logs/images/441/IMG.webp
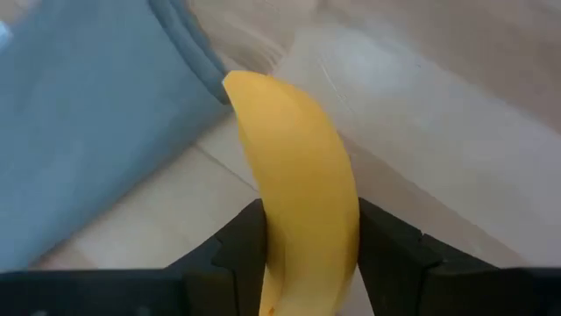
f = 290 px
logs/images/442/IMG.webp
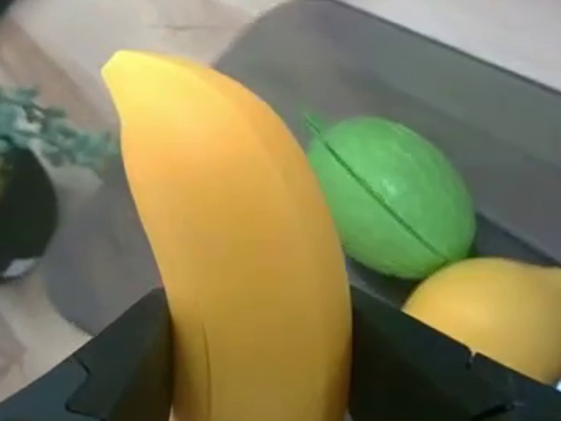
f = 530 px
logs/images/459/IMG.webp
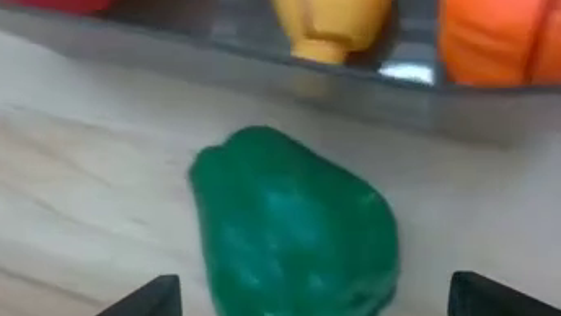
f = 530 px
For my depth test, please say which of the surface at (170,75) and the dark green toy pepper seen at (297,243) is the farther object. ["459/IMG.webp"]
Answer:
the surface at (170,75)
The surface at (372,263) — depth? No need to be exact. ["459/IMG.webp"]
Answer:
11cm
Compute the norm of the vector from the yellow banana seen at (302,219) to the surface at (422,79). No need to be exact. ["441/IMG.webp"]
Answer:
8cm
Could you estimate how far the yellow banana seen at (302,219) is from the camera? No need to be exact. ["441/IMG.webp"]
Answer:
8cm
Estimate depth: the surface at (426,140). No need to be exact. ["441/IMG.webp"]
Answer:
12cm
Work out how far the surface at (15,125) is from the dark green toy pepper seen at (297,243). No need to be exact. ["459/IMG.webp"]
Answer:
12cm
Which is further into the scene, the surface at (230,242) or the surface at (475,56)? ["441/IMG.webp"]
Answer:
the surface at (475,56)
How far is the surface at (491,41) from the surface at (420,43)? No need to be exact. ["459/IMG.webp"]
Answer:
5cm
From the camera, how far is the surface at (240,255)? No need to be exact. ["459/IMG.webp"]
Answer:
11cm
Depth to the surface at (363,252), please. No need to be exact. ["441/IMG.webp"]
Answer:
9cm
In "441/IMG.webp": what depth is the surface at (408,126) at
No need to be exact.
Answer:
12cm
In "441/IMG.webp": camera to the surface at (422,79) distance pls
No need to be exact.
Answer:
12cm
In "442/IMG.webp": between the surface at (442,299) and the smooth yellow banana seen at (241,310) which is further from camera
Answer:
the surface at (442,299)
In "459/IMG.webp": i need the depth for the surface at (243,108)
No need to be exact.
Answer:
16cm
